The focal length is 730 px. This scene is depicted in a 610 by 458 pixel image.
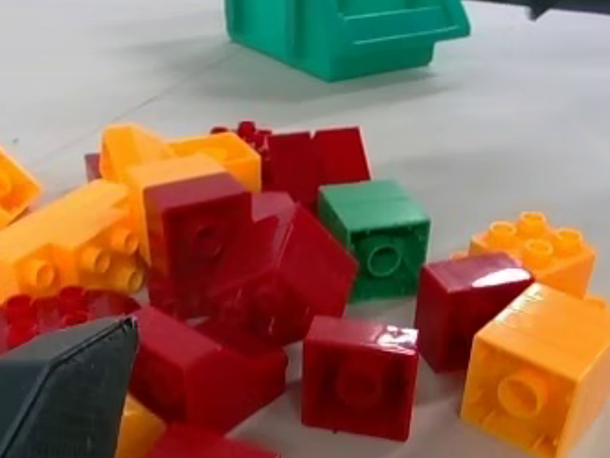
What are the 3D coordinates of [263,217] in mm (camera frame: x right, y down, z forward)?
(-12, -3, 220)

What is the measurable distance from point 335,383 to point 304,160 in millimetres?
113

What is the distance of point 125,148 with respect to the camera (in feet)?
0.92

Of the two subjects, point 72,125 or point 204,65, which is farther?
point 204,65

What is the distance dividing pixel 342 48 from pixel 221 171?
281 mm

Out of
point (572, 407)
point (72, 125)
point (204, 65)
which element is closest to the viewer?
point (572, 407)

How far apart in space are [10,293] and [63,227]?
0.092 ft

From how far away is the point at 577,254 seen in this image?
0.23 meters

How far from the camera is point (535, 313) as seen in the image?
0.19 meters

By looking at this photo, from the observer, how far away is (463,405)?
0.639 ft

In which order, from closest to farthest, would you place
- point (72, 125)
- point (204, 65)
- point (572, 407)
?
point (572, 407) → point (72, 125) → point (204, 65)

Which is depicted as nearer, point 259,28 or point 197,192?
point 197,192

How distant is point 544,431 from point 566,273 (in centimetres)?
6.7

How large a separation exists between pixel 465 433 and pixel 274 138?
135 mm

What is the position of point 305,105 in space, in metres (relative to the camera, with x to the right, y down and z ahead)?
(0.001, -0.075, 0.455)

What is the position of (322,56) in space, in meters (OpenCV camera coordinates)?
(0.012, -0.114, 0.496)

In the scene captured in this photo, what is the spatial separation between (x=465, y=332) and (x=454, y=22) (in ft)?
1.22

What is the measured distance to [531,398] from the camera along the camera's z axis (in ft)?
0.59

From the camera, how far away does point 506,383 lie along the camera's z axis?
0.18 metres

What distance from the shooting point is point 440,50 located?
588mm

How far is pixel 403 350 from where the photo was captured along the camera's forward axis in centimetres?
17.9

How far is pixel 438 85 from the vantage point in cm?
49.8
